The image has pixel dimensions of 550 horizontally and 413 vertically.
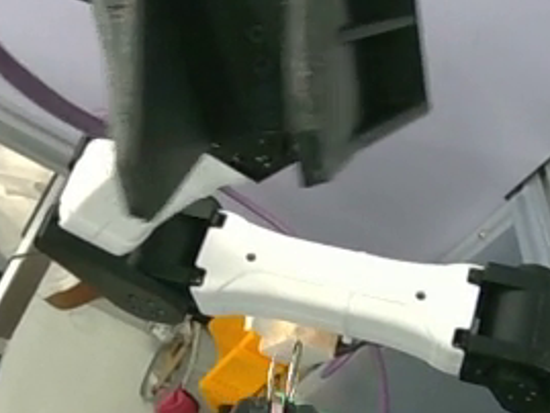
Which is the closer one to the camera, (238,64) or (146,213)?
(146,213)

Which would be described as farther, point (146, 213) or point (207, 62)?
point (207, 62)

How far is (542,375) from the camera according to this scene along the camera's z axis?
1.671 ft

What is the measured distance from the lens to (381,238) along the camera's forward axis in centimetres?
88.8

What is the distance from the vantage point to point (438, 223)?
2.856 feet

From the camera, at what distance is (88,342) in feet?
10.279

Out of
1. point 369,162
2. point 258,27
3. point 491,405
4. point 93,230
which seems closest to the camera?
point 258,27

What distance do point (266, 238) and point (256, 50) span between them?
13.13 inches

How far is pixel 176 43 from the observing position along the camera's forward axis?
0.202 m

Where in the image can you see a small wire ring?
(283, 366)

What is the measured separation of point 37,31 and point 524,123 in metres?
0.456

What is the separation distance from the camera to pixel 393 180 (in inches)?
32.94

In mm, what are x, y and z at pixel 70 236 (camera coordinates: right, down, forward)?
(-131, 20, 522)

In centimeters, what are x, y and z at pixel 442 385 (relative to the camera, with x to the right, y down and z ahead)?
(16.5, 17.6, 77.5)

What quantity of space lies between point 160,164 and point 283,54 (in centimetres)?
6.5

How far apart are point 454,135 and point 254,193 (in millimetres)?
213

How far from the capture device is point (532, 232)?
0.778 meters

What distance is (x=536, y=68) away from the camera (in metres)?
0.746
